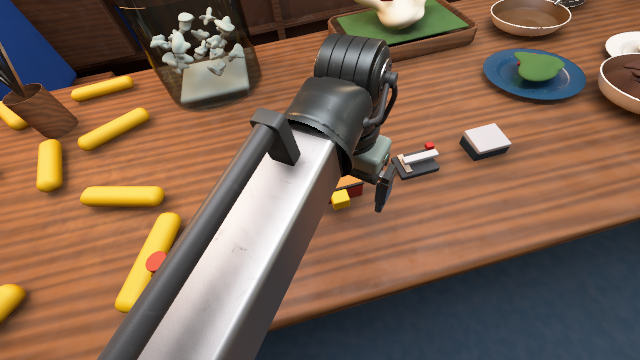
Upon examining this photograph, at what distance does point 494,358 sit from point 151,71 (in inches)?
70.35

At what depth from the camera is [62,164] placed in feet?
2.695

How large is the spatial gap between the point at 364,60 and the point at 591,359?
57.85 inches

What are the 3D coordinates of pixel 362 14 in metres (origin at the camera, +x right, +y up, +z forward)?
(0.174, 0.679, 1.095)

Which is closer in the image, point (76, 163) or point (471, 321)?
point (76, 163)

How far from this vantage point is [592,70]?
0.847 metres

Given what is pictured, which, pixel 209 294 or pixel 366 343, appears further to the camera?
pixel 366 343

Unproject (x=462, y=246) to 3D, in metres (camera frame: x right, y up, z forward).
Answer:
(0.297, -0.139, 0.556)

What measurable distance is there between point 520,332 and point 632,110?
0.881 m

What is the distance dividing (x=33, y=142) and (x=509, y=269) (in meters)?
1.934

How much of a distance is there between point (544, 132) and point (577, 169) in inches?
5.07

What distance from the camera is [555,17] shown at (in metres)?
1.009

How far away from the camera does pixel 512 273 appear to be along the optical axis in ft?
3.961

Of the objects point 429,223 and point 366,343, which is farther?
point 366,343

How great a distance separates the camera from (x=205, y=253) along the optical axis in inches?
7.00

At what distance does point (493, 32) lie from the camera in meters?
1.035

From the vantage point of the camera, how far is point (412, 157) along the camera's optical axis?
66.0 centimetres

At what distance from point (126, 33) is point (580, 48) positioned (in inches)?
94.25

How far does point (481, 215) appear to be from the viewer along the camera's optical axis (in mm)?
593

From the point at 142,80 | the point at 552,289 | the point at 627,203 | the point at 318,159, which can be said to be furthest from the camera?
the point at 552,289

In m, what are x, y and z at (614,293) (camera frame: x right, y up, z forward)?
(1.240, -0.478, 1.124)

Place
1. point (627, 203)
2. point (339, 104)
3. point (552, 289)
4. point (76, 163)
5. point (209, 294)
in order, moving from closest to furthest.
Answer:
point (209, 294)
point (339, 104)
point (627, 203)
point (76, 163)
point (552, 289)

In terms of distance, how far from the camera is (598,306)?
1.102 meters
